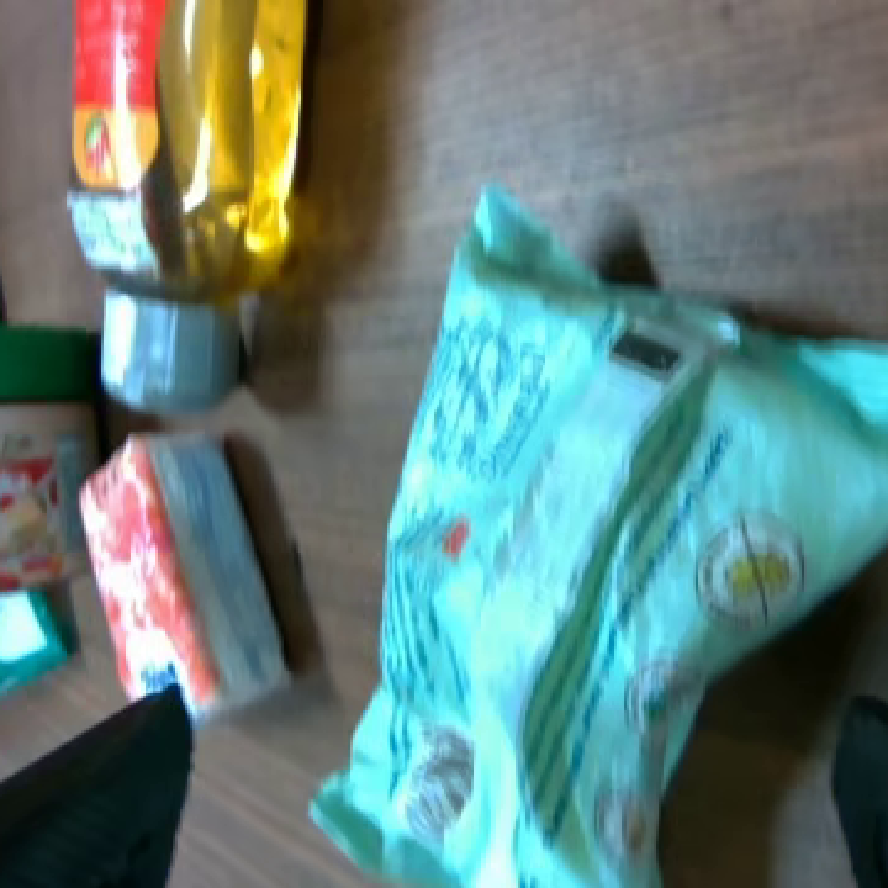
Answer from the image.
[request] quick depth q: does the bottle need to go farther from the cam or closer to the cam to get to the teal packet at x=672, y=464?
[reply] closer
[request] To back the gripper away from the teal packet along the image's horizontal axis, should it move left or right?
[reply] left
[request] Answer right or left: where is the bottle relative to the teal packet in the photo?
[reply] left
